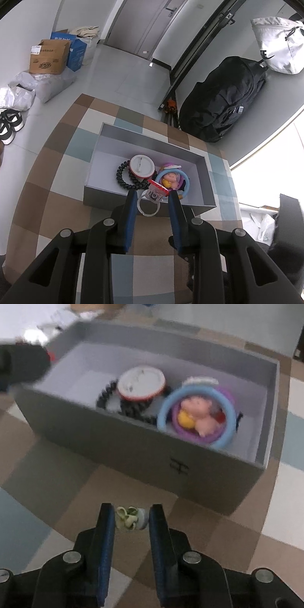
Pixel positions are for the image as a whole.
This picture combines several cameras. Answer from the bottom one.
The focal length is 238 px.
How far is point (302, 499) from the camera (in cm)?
14.2
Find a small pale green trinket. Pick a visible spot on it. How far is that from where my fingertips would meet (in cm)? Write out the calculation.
Where the fingertips would meet: at (134, 515), depth: about 12.9 cm
Small pale green trinket: at (128, 518), depth: about 12.2 cm
Forward = object depth - fingertip depth = 12.2 - 12.9 = -0.7 cm
Right of the fingertips: about -0.3 cm
Down from the fingertips: about 0.0 cm
Distance = sqrt(forward^2 + right^2 + down^2) = sqrt((-0.7)^2 + (-0.3)^2 + 0.0^2) = 0.8 cm
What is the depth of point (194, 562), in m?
0.07
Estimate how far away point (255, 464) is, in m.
0.10
